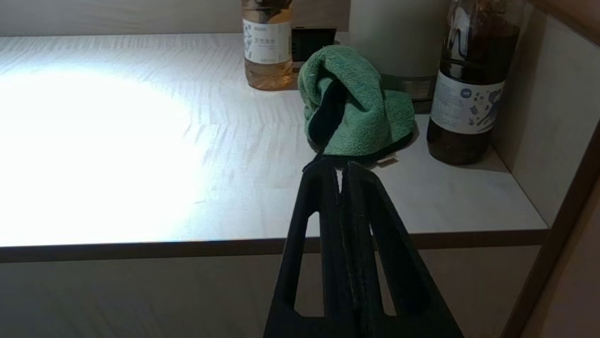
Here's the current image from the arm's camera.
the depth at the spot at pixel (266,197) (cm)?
Around 43.5 cm.
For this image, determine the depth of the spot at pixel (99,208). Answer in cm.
The spot at pixel (99,208) sits about 42.1 cm away.
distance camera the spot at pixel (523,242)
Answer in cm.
Somewhere near 40.4 cm.
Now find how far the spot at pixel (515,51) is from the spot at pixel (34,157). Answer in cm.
Roughly 50.0 cm.
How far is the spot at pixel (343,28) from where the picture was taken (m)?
0.804 m from the camera.
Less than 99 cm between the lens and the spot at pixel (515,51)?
yes
